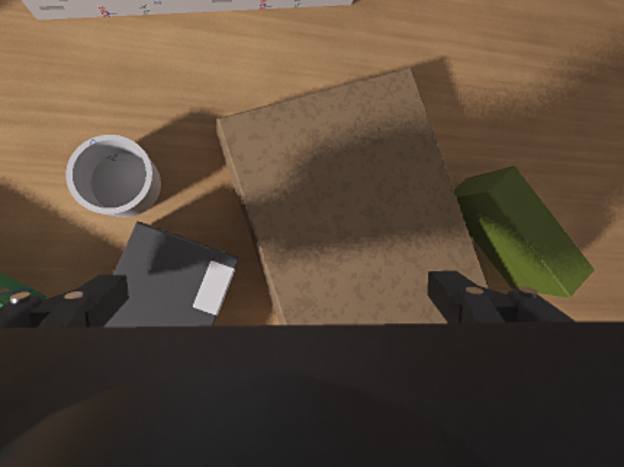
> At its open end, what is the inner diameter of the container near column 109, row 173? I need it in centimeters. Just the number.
2.6
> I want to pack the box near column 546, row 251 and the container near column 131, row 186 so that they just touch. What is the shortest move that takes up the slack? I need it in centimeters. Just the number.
14.1
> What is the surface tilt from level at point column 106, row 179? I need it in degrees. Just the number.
0
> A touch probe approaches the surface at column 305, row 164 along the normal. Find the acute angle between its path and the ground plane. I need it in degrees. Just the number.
90
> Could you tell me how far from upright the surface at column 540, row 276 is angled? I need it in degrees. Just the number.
0
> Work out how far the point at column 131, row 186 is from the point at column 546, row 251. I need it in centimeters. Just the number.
18.4
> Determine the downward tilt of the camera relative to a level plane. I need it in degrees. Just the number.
76
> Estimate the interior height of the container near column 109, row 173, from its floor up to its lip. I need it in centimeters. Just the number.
2.2
